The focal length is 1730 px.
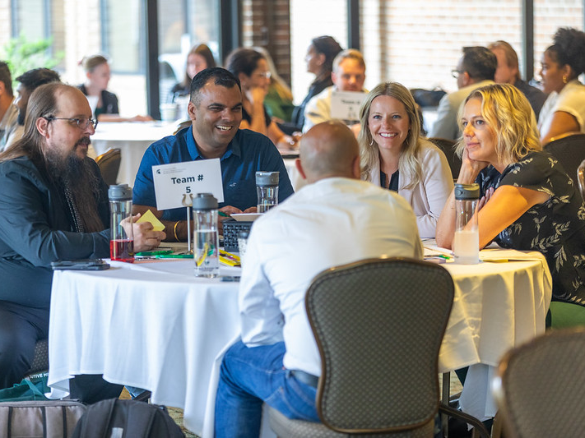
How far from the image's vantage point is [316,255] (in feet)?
13.9

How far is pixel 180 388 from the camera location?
511 centimetres

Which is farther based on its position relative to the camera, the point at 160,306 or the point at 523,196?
the point at 523,196

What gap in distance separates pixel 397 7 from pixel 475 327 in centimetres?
1432

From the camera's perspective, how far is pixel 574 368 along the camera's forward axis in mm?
3157

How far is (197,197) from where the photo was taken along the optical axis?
5278 mm

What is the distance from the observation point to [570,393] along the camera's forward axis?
314cm

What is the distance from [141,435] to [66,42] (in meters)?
15.7

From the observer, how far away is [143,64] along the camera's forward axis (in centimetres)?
1670

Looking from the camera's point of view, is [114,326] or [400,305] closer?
[400,305]

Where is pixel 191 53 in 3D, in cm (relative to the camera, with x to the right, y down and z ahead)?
(-88, -143, 1492)

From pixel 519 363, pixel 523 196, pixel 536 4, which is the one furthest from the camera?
pixel 536 4

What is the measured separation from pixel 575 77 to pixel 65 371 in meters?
8.20

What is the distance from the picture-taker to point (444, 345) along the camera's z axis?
511 centimetres

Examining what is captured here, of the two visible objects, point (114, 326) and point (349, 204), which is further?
point (114, 326)

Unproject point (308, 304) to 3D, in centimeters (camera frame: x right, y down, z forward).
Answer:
(4, 20, 408)

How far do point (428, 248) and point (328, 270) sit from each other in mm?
2123

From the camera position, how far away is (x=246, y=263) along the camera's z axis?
447 cm

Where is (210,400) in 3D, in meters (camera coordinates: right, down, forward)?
(-0.24, 0.52, 4.97)

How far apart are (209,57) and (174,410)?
306 inches

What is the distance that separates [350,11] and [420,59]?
191 cm

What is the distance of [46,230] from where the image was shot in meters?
5.75

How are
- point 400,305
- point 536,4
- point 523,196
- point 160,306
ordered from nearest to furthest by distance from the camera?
point 400,305, point 160,306, point 523,196, point 536,4
